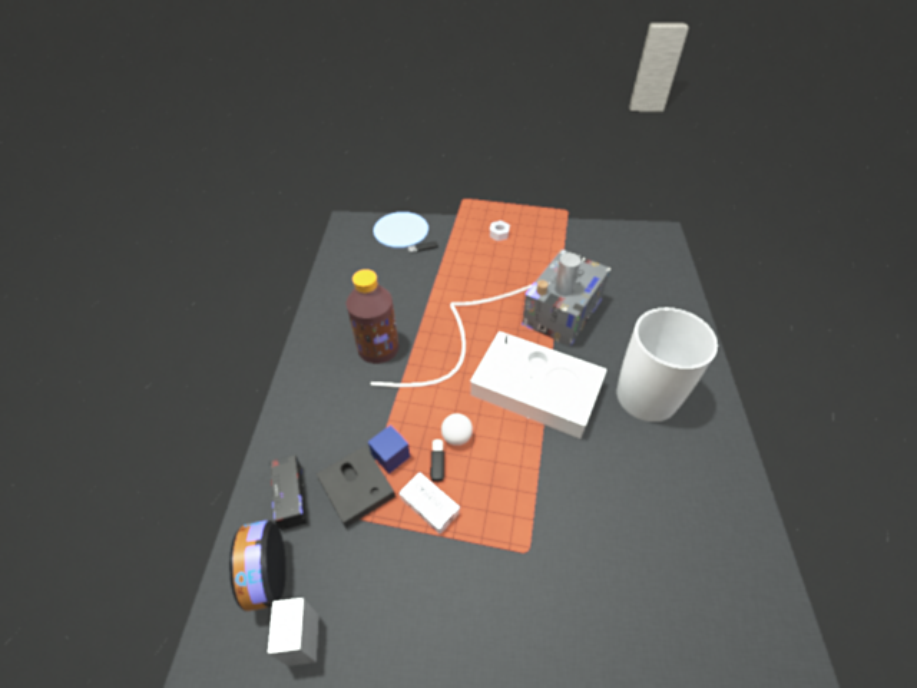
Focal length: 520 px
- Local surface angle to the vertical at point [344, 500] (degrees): 90°
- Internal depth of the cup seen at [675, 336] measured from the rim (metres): 0.121 metres
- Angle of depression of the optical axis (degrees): 50°
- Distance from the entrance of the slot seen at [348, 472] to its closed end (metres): 0.016 metres
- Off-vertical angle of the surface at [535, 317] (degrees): 0°
